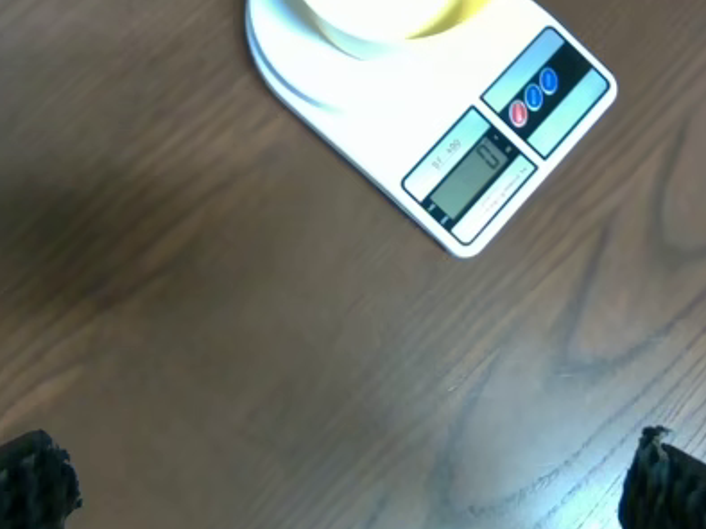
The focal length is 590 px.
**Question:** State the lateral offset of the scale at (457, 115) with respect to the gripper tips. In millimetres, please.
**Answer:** About 62 mm right.

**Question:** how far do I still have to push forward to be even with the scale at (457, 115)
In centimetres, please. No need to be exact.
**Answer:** Roughly 28 cm ahead of the tips.

